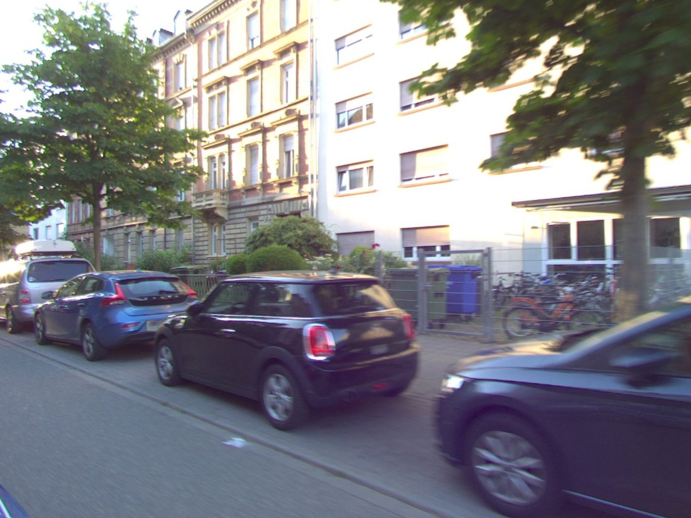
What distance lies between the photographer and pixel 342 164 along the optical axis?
70.1 feet

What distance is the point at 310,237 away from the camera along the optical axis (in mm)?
19154

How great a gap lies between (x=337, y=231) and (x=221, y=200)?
30.0ft

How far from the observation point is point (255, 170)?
86.8 feet

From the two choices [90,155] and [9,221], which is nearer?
[90,155]

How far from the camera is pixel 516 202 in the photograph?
14.4 meters

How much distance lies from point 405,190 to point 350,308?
47.9 ft

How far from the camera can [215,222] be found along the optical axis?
2885 centimetres

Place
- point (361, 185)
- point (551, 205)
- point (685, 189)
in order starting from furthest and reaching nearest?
point (361, 185), point (551, 205), point (685, 189)

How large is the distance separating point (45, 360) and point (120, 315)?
1.88 metres

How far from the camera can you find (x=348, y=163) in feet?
69.4

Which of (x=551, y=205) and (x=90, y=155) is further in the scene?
(x=90, y=155)

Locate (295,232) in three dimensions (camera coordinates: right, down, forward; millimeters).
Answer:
(-1913, -1033, 19260)

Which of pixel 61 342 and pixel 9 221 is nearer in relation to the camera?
pixel 61 342

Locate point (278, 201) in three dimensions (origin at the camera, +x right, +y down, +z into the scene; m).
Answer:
(-3.29, -2.77, 24.43)

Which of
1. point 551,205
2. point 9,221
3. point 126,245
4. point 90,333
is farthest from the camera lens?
point 126,245

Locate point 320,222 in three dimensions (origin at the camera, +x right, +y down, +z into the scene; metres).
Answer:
(-1.11, -1.63, 22.38)

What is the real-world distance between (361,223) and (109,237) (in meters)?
27.6

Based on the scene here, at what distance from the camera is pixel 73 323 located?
8.58 meters

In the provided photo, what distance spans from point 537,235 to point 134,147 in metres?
11.9

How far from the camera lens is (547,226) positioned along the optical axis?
1477 cm

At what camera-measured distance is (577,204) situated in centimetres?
1324

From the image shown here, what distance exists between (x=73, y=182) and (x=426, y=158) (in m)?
11.4
